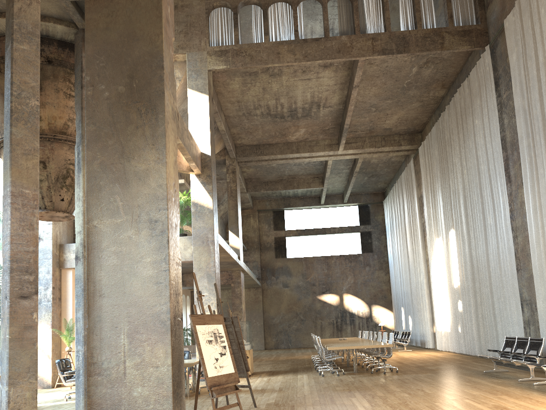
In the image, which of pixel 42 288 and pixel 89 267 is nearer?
pixel 89 267

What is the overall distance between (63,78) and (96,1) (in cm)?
211

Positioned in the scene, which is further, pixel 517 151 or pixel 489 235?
pixel 489 235

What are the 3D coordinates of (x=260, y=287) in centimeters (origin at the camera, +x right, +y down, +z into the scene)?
(-78, 504, 2886)

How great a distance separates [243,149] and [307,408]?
15.4 metres

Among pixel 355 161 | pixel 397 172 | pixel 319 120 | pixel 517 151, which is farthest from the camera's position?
pixel 397 172

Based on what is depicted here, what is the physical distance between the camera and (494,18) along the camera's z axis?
45.0ft

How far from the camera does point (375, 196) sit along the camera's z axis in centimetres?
3001

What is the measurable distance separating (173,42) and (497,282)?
11.5 meters

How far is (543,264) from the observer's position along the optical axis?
35.3 ft

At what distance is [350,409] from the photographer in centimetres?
697

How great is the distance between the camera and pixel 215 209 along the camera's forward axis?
13.7 metres

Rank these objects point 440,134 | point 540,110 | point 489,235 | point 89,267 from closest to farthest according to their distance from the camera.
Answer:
point 89,267, point 540,110, point 489,235, point 440,134

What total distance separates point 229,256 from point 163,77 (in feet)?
34.2

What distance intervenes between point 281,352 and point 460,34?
16.8 metres

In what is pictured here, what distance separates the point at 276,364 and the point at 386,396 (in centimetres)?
879

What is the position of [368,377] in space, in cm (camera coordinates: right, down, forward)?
(231, 414, 1099)

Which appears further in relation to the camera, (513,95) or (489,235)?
(489,235)

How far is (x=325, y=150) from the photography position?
69.7 feet

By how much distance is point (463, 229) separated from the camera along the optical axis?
15.8 metres

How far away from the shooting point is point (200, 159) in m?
13.6

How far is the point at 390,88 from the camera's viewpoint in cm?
1722

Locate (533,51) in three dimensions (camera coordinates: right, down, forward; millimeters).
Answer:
(5822, -3397, 11180)
